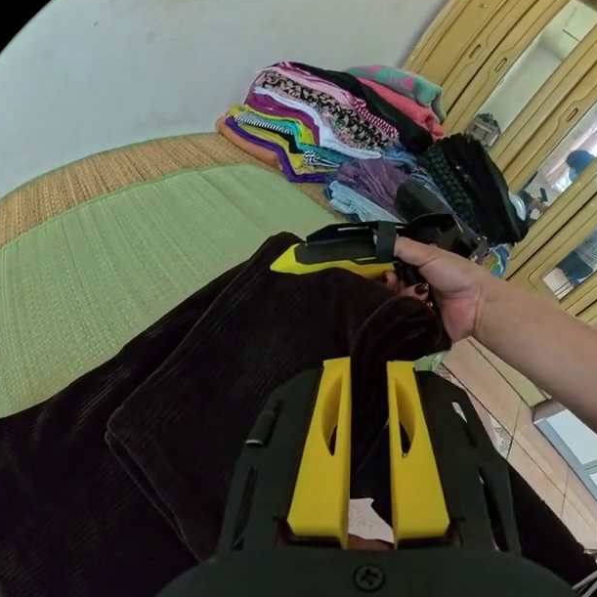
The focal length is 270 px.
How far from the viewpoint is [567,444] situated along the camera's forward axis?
1.068 meters

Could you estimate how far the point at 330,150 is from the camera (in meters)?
0.851

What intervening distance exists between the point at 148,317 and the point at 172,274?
0.329ft

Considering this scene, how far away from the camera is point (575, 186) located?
862 mm

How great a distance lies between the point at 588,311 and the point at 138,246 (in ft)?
6.122

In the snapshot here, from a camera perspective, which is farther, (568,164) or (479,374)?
(479,374)

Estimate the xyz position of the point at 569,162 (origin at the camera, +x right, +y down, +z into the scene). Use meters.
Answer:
(1.204, -0.789, 0.857)

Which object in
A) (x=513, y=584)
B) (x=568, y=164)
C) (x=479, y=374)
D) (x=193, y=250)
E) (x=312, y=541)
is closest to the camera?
(x=513, y=584)

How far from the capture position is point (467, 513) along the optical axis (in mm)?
44

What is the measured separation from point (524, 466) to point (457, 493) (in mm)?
1792

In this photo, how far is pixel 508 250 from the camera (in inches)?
47.53

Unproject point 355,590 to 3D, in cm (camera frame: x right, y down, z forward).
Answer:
(0.7, 5.4, 3.1)

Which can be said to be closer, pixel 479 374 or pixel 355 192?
pixel 355 192

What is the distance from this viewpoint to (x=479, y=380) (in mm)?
1342

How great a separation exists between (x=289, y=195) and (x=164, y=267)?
1.405ft

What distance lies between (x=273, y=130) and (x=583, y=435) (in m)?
2.356

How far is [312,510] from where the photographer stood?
56mm

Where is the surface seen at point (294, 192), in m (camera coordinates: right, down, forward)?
(-0.021, -0.313, 0.818)

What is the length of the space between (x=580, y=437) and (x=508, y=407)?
0.632 meters

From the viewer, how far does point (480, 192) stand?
84.7 centimetres

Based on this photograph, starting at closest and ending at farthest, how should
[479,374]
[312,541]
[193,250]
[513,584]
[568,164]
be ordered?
[513,584], [312,541], [193,250], [568,164], [479,374]

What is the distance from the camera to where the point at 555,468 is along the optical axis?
1040mm
